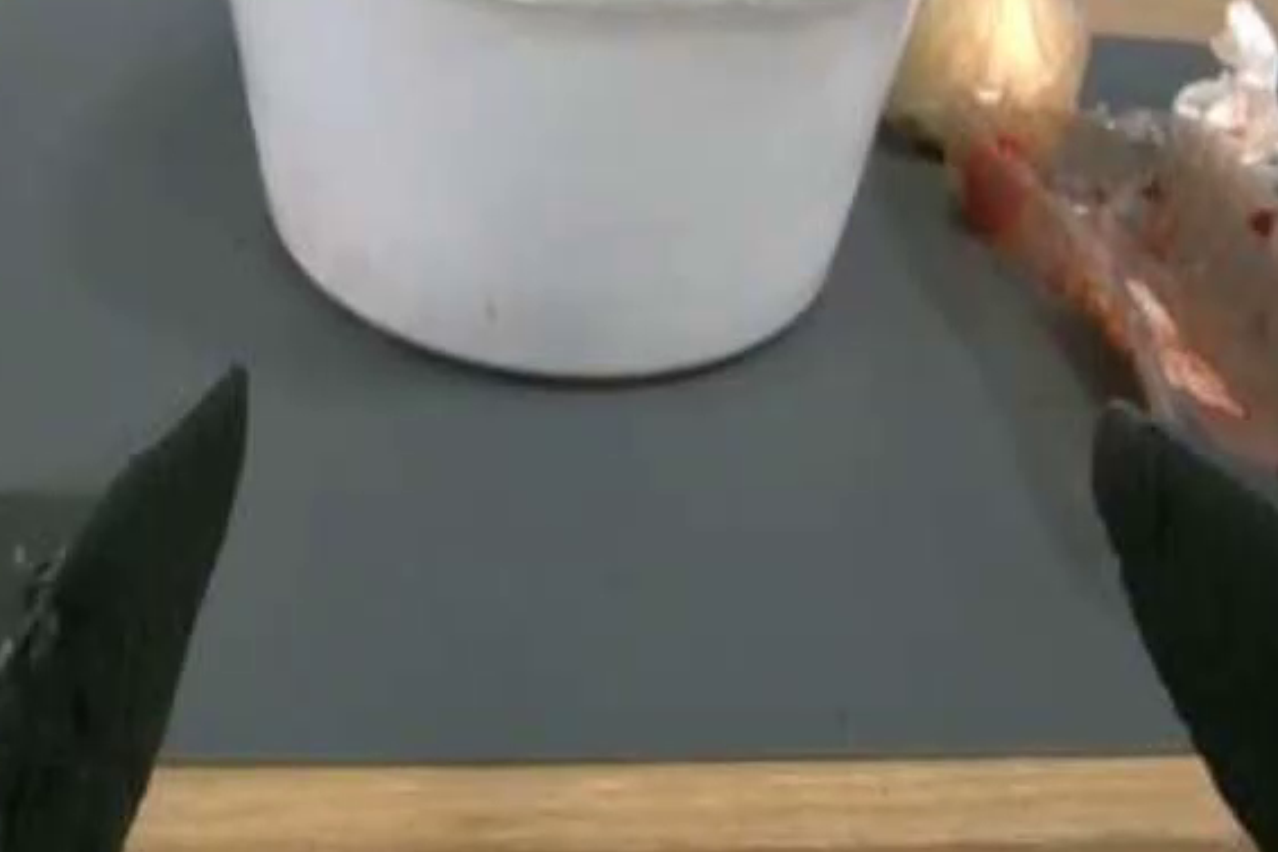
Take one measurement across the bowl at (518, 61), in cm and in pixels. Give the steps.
Actual size ~ 18.2 cm
Opposite edges: (232, 17), (878, 118)
Apparent size = sqrt((878 - 232)**2 + (118 - 17)**2) = 654 px
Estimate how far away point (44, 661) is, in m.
0.09
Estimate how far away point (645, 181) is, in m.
0.28
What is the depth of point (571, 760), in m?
0.22
